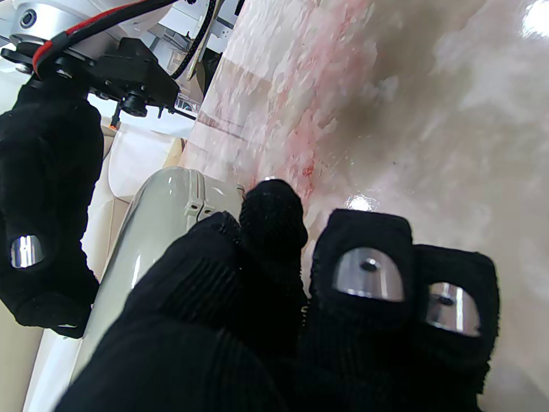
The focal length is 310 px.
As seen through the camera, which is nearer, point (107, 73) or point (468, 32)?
point (468, 32)

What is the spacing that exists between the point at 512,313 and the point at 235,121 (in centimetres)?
40.5

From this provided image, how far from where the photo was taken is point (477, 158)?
0.438 ft

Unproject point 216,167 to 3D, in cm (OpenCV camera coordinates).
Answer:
(-8.8, -5.8, 46.8)

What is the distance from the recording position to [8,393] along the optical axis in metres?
0.39

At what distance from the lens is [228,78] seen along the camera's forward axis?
1.903 feet

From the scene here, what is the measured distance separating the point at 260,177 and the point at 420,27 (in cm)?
17.6

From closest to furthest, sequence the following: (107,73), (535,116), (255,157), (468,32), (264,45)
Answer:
1. (535,116)
2. (468,32)
3. (107,73)
4. (255,157)
5. (264,45)

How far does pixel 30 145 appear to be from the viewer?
16.8 centimetres

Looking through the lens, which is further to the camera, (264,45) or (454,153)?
(264,45)

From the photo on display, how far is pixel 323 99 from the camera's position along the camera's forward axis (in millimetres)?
255

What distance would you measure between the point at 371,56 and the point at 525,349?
0.19 metres

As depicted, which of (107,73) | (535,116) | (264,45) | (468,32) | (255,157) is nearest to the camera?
(535,116)

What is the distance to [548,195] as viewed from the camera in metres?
0.11

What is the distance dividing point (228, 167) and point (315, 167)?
0.20 metres

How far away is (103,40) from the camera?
19.1cm

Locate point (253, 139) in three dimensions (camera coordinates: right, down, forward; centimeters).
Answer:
(-2.6, -7.8, 36.8)

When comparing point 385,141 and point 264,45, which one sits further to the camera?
point 264,45

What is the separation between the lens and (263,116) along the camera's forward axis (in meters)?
0.36

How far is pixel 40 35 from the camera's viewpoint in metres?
0.18

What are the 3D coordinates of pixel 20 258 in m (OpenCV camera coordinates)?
(-0.146, 0.030, 0.167)

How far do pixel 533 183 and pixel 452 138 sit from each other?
0.134 ft

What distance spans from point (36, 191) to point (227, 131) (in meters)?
0.33
